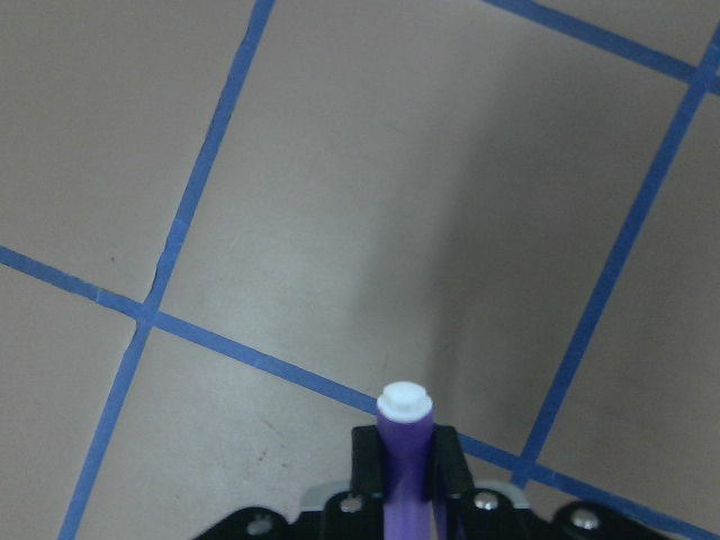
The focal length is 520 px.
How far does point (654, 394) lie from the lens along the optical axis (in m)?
0.303

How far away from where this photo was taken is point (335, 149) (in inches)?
11.73

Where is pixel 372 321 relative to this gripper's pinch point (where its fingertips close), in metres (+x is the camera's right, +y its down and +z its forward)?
(-0.007, -0.029, 0.145)

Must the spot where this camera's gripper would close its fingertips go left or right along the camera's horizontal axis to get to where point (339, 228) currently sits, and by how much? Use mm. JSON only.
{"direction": "left", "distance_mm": 26}

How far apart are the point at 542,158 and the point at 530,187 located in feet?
0.058

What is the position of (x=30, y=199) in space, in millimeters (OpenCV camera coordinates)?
(-196, -43, 307)

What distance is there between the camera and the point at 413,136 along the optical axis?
296 millimetres

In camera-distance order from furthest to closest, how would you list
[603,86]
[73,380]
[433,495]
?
1. [73,380]
2. [603,86]
3. [433,495]

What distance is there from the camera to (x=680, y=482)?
307 millimetres

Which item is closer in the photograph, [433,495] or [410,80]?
[433,495]

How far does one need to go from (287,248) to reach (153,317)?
9.1 centimetres

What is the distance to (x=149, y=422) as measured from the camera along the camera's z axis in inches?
12.42

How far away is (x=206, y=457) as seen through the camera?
12.44 inches

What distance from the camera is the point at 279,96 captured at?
0.973 ft

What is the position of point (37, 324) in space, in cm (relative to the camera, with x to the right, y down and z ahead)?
(-19.6, 3.2, 31.3)

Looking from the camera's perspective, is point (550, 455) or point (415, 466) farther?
point (550, 455)

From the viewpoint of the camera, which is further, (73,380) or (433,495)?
(73,380)

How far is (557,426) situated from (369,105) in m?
0.216

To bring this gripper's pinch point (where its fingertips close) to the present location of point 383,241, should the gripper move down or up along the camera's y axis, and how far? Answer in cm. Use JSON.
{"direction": "up", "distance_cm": 7.5}

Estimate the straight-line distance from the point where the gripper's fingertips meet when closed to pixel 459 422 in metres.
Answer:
0.158

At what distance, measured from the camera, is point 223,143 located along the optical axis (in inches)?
11.82

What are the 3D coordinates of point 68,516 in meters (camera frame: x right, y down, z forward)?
(-0.183, 0.152, 0.322)

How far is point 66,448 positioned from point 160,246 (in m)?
0.138

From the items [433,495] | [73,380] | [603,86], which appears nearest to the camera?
[433,495]

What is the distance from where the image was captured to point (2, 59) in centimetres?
30.0

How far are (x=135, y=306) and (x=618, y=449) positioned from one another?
0.297 metres

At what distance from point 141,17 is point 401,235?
19.3cm
